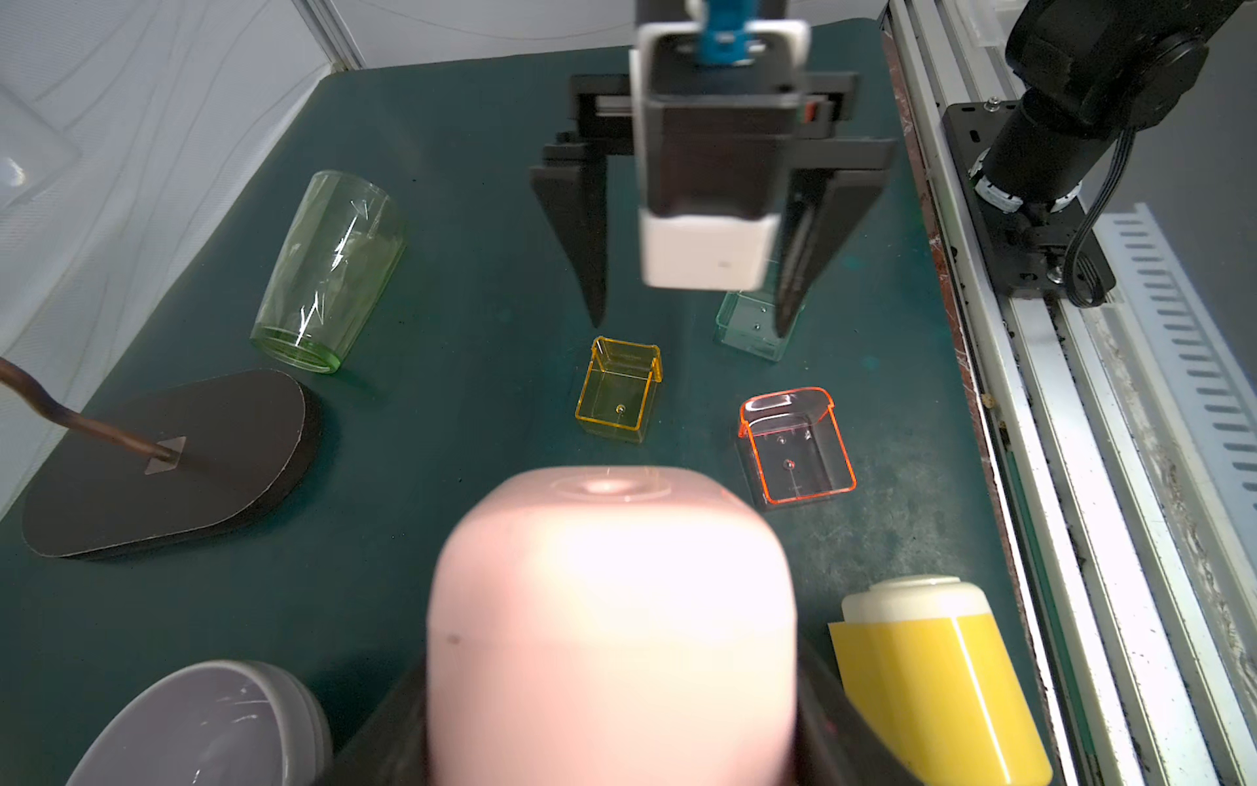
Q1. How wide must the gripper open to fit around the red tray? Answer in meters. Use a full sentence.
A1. The true width of the red tray is 0.066 m.

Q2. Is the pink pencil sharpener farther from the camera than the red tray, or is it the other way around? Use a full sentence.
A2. Between the pink pencil sharpener and the red tray, the greater distance from the camera belongs to the red tray.

